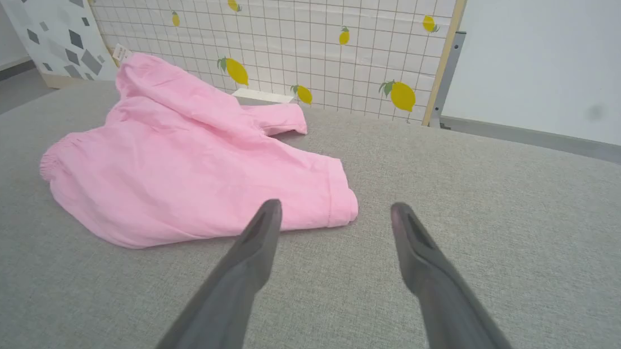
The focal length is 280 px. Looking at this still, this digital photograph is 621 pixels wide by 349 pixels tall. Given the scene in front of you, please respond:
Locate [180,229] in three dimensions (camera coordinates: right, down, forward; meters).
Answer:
(-0.108, 0.046, 0.236)

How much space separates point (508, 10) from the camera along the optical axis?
0.800 m

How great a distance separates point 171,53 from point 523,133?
1351 millimetres

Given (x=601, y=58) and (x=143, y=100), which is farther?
(x=601, y=58)

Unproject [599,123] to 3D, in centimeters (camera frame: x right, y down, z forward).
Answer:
(100.5, -18.0, 88.1)

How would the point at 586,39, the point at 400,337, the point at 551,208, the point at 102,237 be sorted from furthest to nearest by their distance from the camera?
the point at 586,39 > the point at 551,208 > the point at 102,237 > the point at 400,337

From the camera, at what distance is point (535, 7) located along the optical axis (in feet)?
2.528

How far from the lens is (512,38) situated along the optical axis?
0.837 meters

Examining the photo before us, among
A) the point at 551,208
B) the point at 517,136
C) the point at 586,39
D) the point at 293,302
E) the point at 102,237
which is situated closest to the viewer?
the point at 293,302

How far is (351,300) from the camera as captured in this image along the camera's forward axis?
0.207 meters

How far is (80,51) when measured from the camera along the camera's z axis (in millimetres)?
1215

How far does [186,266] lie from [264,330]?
0.086 metres

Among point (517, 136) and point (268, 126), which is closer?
point (268, 126)

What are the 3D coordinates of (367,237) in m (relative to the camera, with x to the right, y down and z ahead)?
(0.052, 0.057, 0.248)

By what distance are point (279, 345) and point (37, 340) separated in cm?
17.6

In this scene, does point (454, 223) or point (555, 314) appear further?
point (454, 223)

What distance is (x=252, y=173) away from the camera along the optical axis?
0.912 ft

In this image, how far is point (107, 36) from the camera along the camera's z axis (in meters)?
1.121

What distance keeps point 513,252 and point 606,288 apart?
3.00 inches

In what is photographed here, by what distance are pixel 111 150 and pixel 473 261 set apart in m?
0.372

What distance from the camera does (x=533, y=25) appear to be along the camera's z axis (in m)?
0.798

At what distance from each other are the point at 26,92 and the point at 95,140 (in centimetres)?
172.4

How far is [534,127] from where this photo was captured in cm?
96.6
